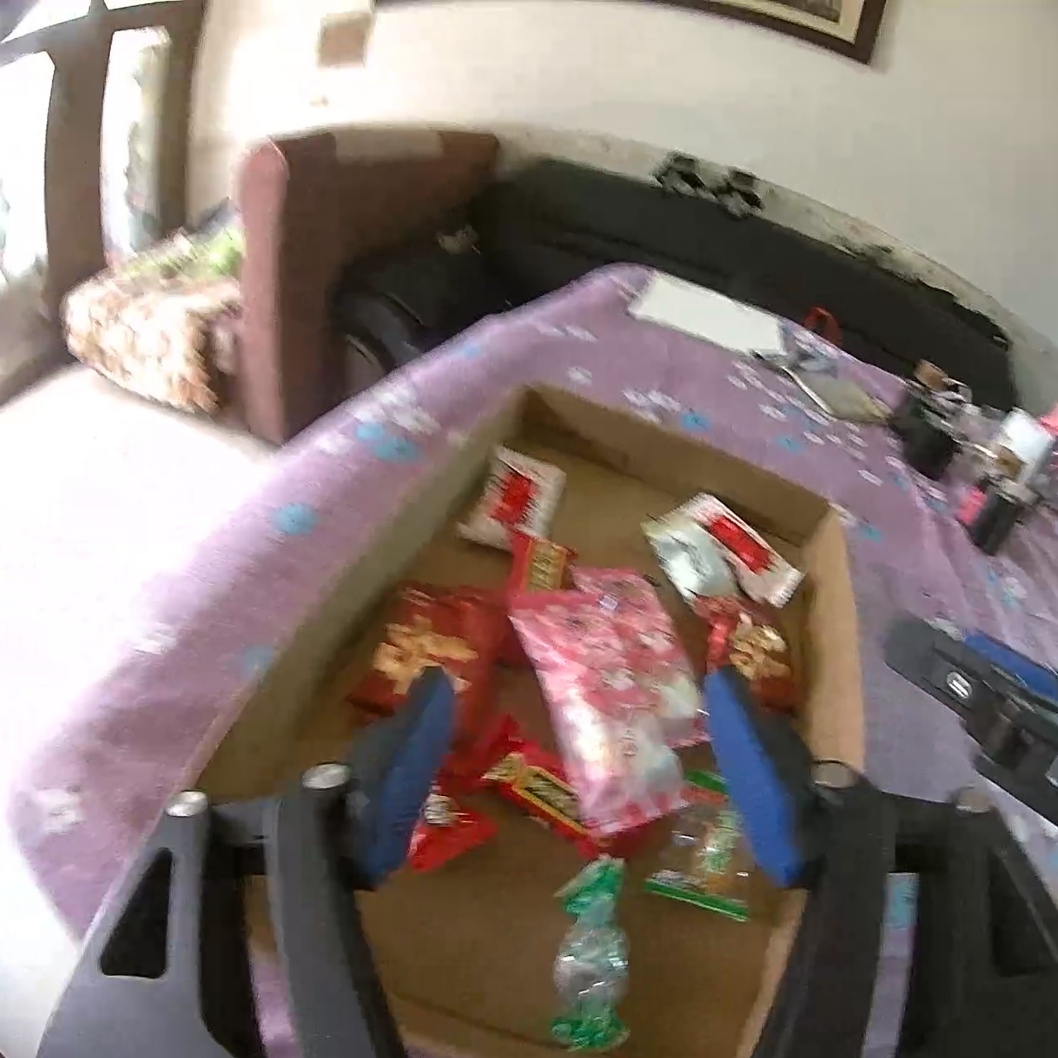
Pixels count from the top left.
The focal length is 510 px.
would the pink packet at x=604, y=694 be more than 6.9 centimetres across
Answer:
no
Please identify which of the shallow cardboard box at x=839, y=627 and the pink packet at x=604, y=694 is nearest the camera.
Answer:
It's the pink packet.
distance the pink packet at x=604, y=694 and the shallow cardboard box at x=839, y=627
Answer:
roughly 13.1 centimetres
